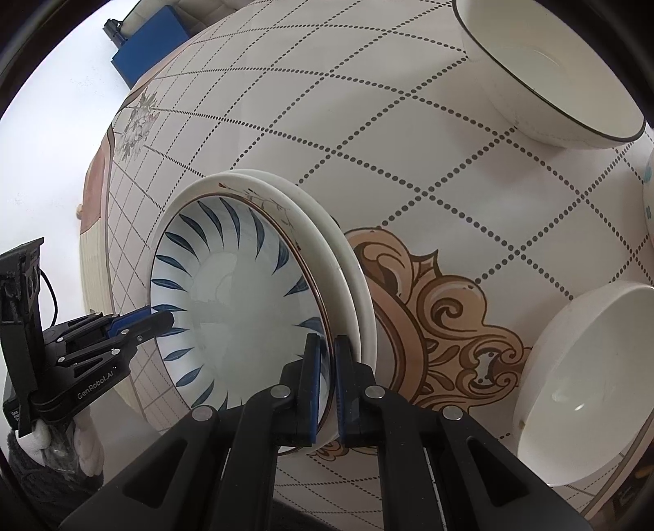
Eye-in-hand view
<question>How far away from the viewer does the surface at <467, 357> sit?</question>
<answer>13.0 cm</answer>
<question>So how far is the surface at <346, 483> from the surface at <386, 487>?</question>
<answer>20.2 cm</answer>
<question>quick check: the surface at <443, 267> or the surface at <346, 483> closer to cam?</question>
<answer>The surface at <443, 267></answer>
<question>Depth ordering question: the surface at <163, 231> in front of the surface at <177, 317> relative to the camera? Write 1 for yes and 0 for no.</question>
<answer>1</answer>
